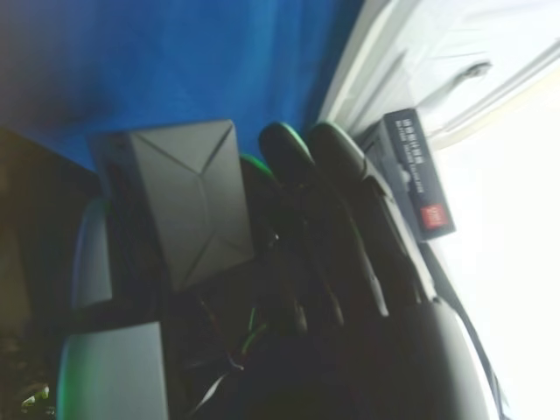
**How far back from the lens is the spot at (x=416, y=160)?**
266 mm

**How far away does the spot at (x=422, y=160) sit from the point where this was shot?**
266 mm

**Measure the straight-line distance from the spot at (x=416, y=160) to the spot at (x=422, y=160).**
5 mm

